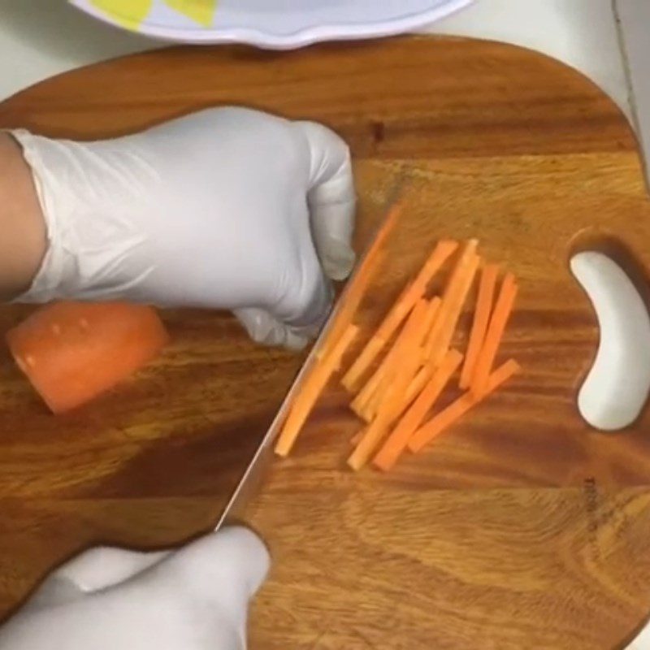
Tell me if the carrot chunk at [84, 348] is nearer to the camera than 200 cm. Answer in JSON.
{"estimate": true}
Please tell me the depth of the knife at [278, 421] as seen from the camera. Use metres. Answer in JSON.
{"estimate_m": 0.927}
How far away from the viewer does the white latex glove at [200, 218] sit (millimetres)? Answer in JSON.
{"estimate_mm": 876}
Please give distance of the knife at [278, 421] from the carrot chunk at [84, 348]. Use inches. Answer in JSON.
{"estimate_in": 4.2}
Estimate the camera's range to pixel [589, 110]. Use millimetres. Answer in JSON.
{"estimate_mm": 976}
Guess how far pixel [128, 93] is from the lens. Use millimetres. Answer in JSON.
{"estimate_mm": 1021}
